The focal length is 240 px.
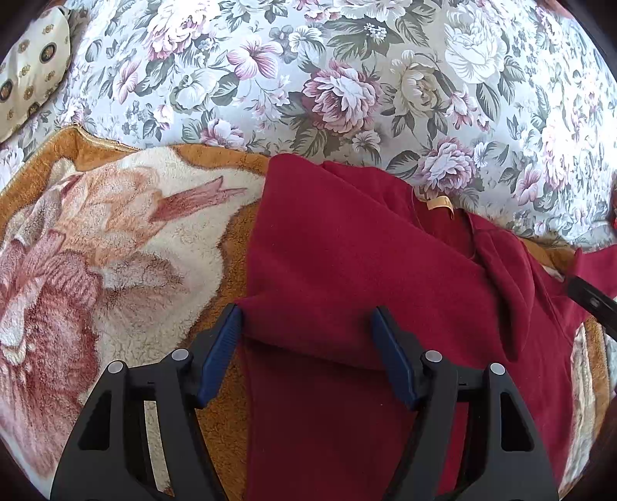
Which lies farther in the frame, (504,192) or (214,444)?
(504,192)

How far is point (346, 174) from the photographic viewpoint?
219 mm

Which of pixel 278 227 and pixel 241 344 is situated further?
pixel 278 227

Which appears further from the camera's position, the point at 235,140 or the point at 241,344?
the point at 235,140

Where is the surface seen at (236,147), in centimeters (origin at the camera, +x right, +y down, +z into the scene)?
(-8.5, -12.9, 26.1)

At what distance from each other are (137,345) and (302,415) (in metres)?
0.107

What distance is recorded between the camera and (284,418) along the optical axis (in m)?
0.096

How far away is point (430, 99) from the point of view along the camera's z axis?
0.199 metres

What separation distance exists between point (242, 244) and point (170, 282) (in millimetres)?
61

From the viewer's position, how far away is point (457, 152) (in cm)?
22.7

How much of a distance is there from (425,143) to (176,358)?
0.962ft

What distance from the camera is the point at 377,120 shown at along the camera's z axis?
22.1 centimetres

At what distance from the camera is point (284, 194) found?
15.7 centimetres

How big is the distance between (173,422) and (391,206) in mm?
225

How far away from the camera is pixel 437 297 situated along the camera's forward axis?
0.140 m

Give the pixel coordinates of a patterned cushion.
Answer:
(31, 66)

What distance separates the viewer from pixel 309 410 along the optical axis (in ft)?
0.327

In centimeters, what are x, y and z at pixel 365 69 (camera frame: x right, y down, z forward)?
(6.4, -19.6, 19.2)
